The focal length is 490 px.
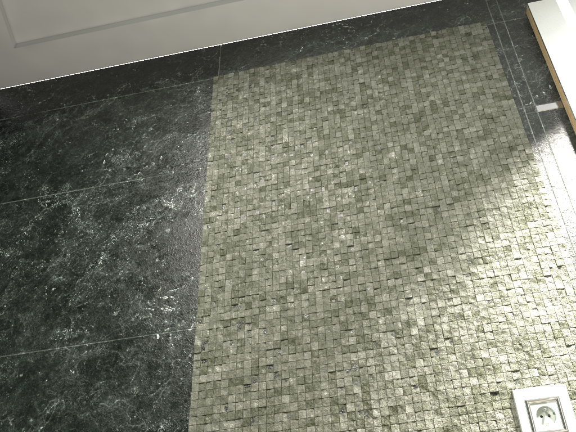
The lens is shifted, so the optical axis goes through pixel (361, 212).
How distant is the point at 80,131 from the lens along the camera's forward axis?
6.11 feet

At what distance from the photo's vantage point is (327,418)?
120 cm

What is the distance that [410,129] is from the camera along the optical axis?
1604 millimetres

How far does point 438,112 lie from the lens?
1621 millimetres

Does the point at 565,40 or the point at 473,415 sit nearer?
the point at 473,415

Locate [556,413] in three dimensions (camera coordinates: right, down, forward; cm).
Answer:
(44, 46, 112)

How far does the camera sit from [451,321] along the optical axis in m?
1.27

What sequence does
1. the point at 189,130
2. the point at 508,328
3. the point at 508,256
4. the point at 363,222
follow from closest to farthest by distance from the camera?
the point at 508,328 < the point at 508,256 < the point at 363,222 < the point at 189,130

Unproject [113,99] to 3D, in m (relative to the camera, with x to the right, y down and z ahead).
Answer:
(-0.97, -0.44, 1.92)

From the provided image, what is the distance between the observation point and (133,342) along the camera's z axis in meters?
1.39

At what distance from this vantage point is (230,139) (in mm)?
1714

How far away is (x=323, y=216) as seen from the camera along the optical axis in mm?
1494

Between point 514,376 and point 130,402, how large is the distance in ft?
3.27

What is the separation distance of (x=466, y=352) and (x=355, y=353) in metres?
0.28

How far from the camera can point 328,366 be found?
1264 mm

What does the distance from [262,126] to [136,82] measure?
628 mm

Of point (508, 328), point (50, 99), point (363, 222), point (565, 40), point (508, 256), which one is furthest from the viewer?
point (50, 99)

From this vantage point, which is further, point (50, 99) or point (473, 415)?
point (50, 99)

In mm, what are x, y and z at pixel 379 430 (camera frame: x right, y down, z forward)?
(41, 519, 1168)

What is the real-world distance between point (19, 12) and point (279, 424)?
176cm

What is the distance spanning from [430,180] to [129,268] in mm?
966

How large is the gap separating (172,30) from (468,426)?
1.73 m

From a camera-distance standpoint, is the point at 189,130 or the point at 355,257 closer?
the point at 355,257
